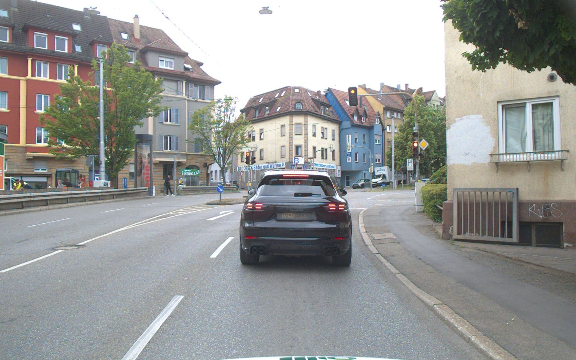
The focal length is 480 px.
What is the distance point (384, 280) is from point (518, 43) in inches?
144

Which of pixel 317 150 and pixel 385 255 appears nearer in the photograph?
pixel 385 255

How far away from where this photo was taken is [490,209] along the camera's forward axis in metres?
10.7

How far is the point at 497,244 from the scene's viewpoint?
10.5m

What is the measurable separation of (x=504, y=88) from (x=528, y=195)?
7.55ft

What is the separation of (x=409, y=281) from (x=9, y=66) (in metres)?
53.3

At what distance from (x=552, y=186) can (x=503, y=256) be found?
2534mm

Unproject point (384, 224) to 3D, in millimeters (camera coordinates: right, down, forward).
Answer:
(2667, 1321, 14151)

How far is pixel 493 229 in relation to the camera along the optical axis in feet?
35.0

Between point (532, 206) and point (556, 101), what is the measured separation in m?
2.15

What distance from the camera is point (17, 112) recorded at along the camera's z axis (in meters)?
49.5

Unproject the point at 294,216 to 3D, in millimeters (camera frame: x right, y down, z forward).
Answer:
(29, 595, 7732)

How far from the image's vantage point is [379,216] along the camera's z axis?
55.3ft

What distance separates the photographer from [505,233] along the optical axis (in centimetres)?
1057

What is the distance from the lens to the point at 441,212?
13.5m

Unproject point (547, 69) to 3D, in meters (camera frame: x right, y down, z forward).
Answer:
(3.57, -1.44, 6.80)

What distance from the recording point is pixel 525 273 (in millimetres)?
6976

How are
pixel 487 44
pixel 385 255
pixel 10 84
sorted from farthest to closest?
pixel 10 84 → pixel 385 255 → pixel 487 44

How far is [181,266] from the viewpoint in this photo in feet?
27.2

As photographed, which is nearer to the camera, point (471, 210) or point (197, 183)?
point (471, 210)

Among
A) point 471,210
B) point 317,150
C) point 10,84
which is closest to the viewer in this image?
point 471,210

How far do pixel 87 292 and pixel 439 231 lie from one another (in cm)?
834

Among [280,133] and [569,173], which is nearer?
[569,173]
